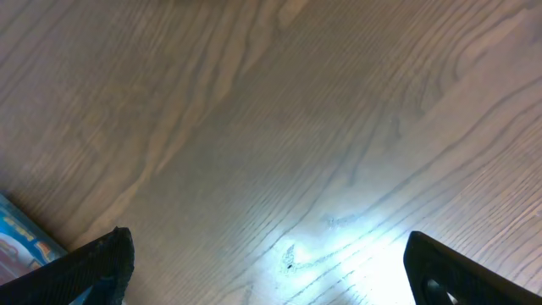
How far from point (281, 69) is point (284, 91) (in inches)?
1.00

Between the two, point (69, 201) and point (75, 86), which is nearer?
point (75, 86)

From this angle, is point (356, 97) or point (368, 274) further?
point (368, 274)

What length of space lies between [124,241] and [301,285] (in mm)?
307

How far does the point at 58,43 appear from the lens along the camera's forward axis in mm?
315

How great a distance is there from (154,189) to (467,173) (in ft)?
1.223

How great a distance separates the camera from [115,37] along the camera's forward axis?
12.25 inches

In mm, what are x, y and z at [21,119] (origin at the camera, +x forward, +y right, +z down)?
(331, -301, -38)

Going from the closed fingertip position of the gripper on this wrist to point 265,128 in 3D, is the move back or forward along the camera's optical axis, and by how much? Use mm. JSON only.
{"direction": "forward", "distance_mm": 224}

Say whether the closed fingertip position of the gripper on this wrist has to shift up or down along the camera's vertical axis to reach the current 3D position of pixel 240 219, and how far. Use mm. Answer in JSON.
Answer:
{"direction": "down", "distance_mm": 48}

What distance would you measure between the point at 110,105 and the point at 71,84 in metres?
0.052

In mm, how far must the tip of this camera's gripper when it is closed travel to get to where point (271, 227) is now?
250

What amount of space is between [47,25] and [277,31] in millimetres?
265

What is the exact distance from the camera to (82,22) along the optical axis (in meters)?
0.310

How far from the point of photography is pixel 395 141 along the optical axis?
31.4 cm

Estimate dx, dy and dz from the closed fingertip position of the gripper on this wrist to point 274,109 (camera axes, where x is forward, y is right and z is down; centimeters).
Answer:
(22.1, 0.7, -8.3)

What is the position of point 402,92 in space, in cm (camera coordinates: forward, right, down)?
(30.6, 15.0, -6.5)

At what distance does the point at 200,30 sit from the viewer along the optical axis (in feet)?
1.002

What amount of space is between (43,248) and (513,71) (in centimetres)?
58.0

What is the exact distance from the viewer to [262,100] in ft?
1.032

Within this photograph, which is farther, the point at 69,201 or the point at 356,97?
the point at 69,201

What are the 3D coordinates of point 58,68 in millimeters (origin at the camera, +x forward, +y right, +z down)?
(320, -247, -98)

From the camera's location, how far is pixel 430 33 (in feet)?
0.967

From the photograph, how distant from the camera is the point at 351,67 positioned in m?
0.304

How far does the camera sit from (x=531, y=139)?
30.6 cm
